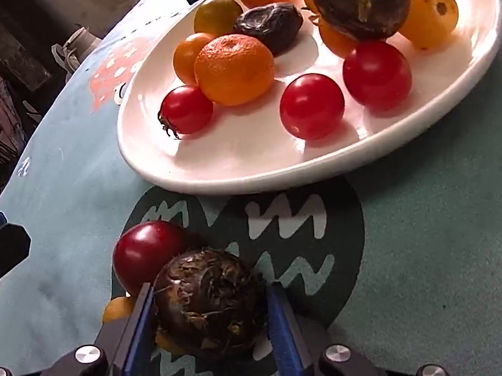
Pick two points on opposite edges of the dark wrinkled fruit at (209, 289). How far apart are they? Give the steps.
Real size ≈ 4.4 cm
Opposite edges: (208, 245), (211, 361)
Size in pixels = √((211 − 208)² + (361 − 245)²) = 116 px
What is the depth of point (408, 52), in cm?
13.2
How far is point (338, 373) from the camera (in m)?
0.071
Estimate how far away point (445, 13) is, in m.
0.104
